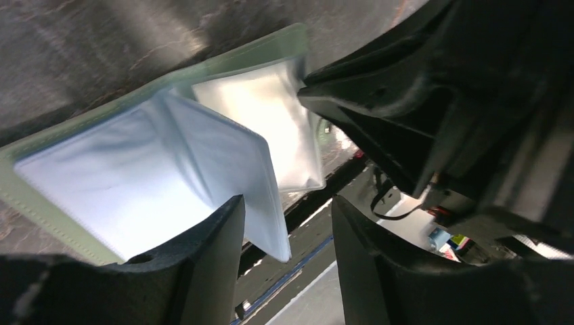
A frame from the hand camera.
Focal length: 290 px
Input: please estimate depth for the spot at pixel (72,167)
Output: 13 cm
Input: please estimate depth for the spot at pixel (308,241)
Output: 31 cm
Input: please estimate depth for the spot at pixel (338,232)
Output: 12 cm
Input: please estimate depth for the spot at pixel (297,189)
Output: 22 cm
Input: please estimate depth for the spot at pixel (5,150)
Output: 11 cm
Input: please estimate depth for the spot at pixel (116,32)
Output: 12 cm
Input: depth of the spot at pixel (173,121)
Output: 14 cm
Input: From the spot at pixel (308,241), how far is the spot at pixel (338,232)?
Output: 19 cm
